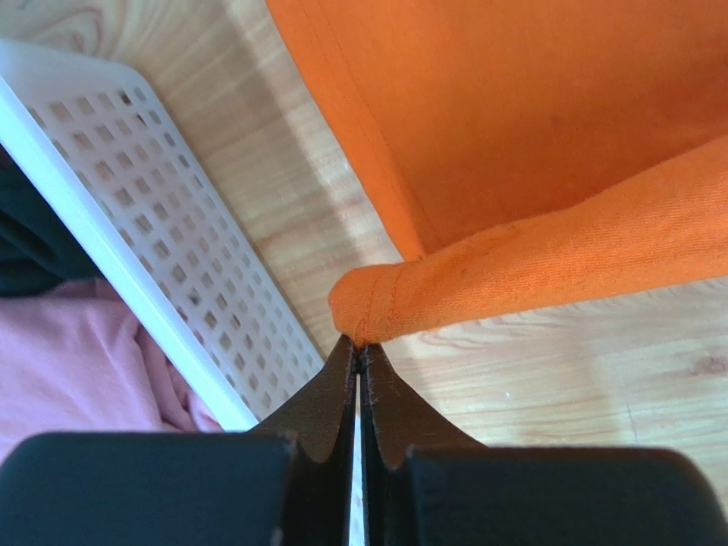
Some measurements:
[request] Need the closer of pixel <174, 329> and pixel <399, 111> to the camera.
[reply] pixel <174, 329>
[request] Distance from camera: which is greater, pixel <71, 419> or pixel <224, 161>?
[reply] pixel <224, 161>
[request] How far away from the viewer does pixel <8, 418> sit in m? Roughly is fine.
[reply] 0.18
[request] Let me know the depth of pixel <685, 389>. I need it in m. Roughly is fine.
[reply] 0.23
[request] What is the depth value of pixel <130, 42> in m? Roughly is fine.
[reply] 0.22
